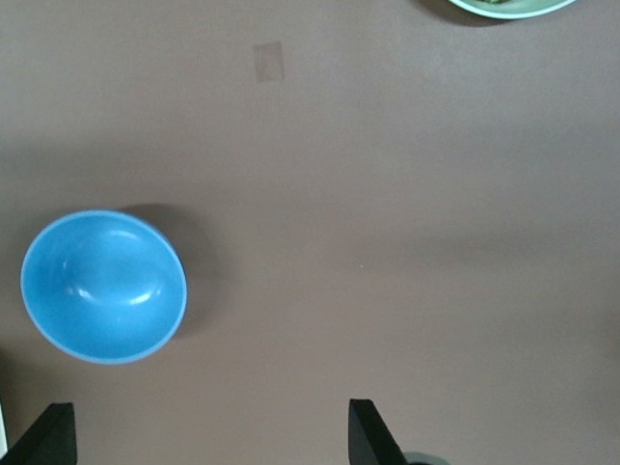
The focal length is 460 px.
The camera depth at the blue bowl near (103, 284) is 42 centimetres.
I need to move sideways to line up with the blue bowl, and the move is 12 centimetres to the left.
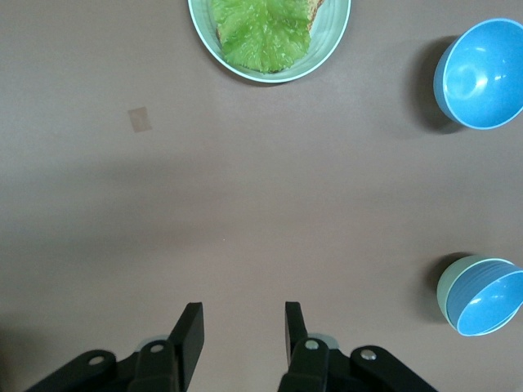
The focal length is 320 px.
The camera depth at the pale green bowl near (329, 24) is 40 centimetres.
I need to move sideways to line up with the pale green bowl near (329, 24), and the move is 9 centimetres to the right.
